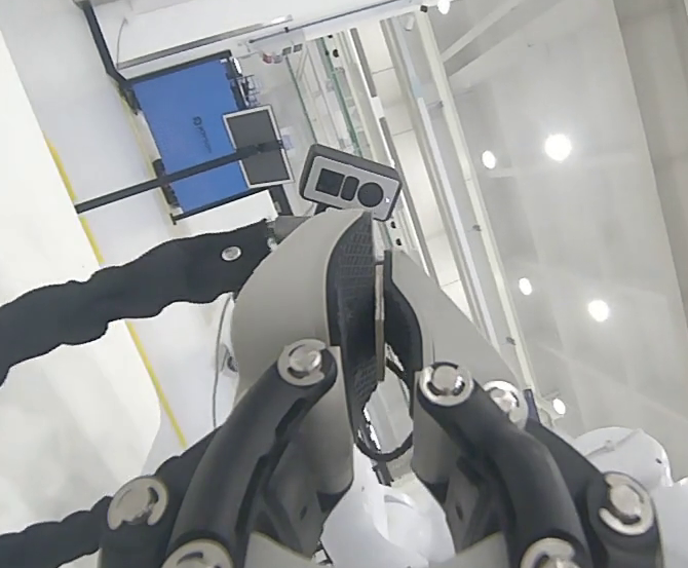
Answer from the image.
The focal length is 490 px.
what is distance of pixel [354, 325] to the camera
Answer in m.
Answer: 0.116 meters.
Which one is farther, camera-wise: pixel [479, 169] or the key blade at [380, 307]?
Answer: Pixel [479, 169].
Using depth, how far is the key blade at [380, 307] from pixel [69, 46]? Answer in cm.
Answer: 402.1 centimeters.
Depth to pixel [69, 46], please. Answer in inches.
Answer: 129.3 inches.
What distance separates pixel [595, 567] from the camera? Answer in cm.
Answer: 6.7 centimeters.
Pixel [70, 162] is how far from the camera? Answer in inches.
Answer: 108.2 inches.
